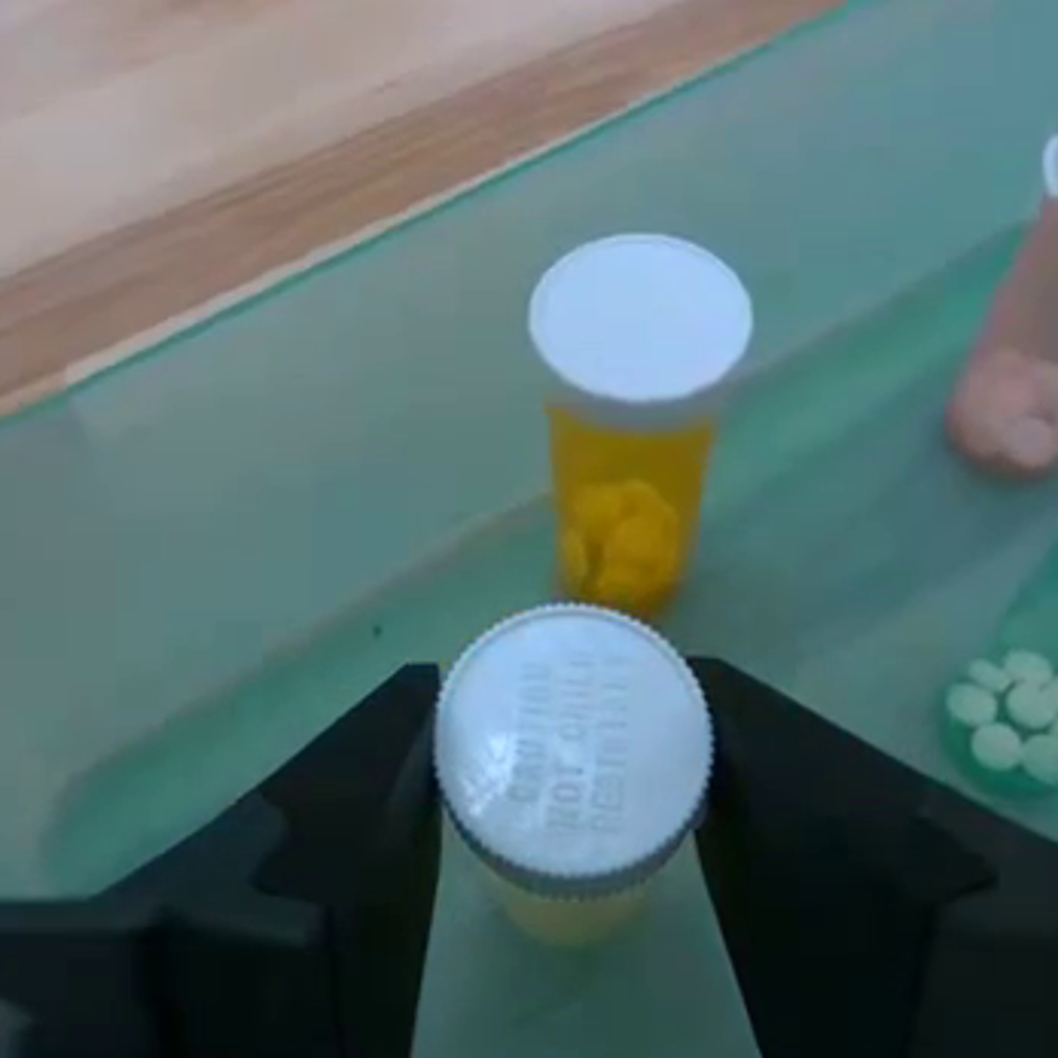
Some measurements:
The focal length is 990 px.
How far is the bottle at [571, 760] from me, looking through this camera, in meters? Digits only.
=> 0.097
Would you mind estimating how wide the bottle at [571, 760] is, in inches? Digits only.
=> 1.1
